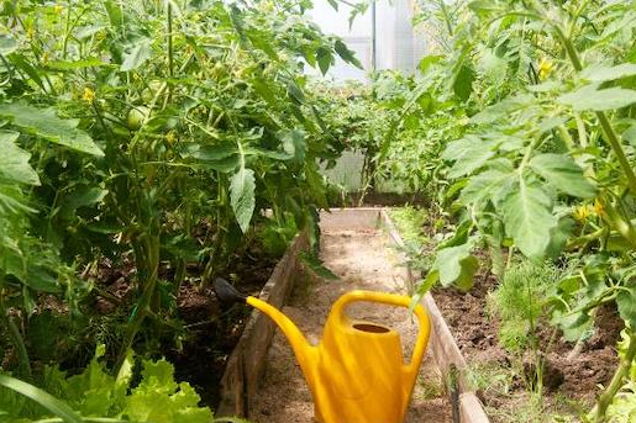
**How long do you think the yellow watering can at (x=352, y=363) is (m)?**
close to 0.527 m

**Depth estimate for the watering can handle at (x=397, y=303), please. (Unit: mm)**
Maybe 2495 mm.

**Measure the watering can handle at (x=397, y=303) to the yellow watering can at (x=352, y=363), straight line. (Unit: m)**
Straight line: 0.176 m.

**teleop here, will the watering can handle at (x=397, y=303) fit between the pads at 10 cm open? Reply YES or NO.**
NO.

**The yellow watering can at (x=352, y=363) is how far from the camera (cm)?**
About 253.2 cm.

